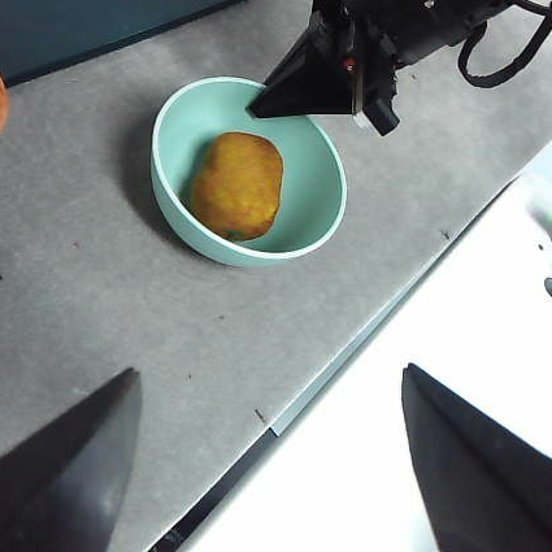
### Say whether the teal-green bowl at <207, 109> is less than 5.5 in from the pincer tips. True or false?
False

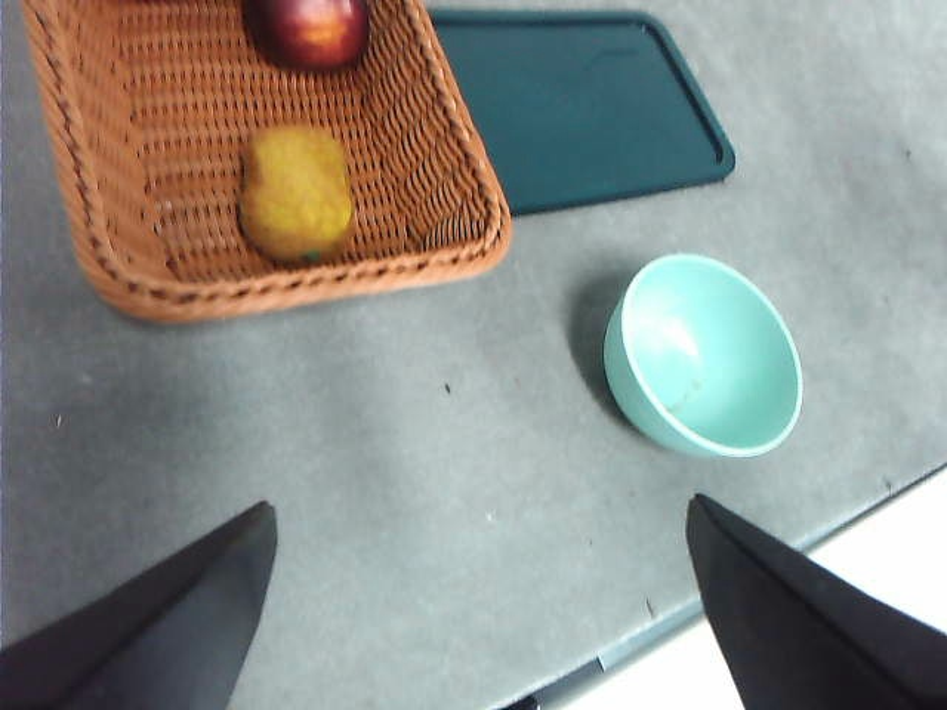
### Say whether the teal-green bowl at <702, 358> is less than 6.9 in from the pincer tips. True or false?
False

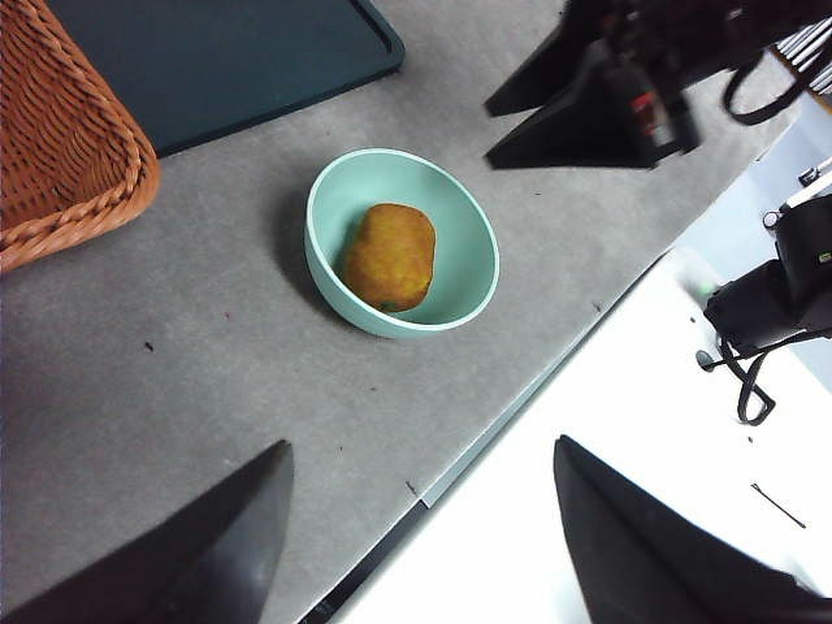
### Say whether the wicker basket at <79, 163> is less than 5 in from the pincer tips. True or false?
False

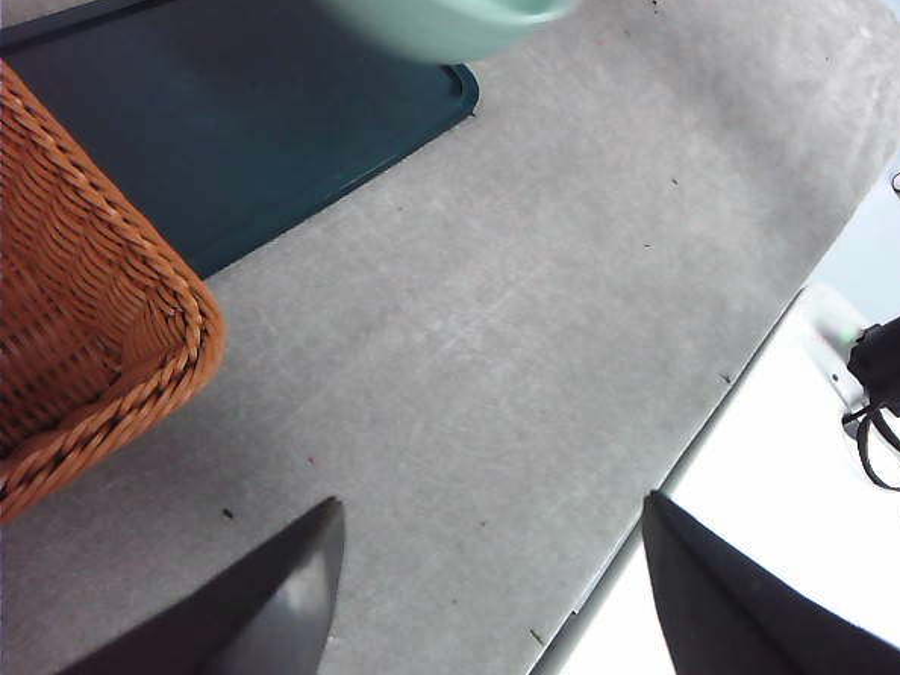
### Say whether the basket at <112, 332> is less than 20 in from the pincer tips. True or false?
True

